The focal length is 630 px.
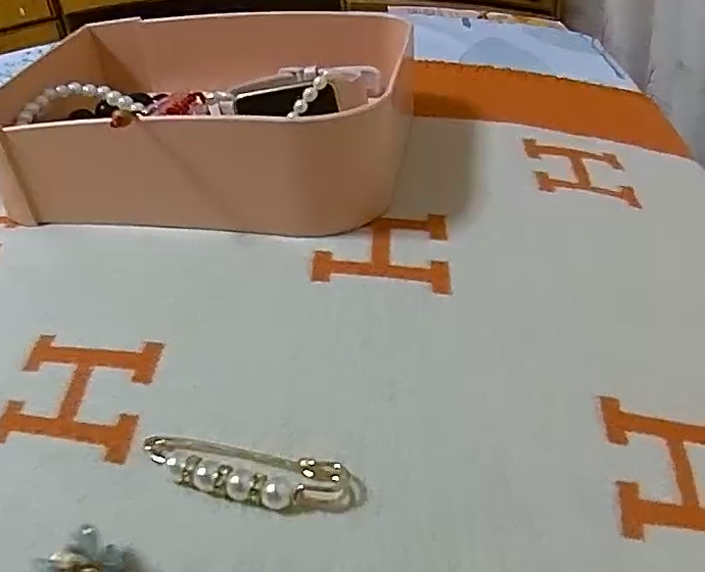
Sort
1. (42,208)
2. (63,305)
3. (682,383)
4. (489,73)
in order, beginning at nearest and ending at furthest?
(682,383) → (63,305) → (42,208) → (489,73)

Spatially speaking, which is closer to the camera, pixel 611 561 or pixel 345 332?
pixel 611 561

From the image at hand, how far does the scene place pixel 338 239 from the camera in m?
0.220

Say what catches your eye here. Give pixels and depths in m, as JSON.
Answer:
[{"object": "orange-lettered blanket", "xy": [508, 356], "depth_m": 0.178}, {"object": "pink tray", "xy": [201, 183], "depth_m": 0.213}, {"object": "pearl pin", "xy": [257, 478], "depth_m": 0.141}, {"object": "blue flower clip", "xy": [89, 566], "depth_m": 0.122}]

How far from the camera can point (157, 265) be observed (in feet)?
0.693

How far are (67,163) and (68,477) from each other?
0.125m

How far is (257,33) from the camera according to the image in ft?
0.977

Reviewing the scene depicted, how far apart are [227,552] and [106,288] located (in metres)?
0.110

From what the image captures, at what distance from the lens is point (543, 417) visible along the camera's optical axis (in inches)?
6.36

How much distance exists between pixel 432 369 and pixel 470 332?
0.065ft

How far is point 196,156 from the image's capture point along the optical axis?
0.676ft

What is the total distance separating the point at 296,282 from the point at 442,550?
10.0 cm

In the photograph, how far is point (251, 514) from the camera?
0.454 ft

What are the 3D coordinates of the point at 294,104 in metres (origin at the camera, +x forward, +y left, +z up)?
(0.245, 0.020, 0.074)

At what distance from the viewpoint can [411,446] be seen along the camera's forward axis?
15.4cm

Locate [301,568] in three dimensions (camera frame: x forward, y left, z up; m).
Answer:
(0.128, 0.010, -0.062)

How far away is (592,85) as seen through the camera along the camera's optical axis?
344mm

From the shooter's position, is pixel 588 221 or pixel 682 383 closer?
pixel 682 383
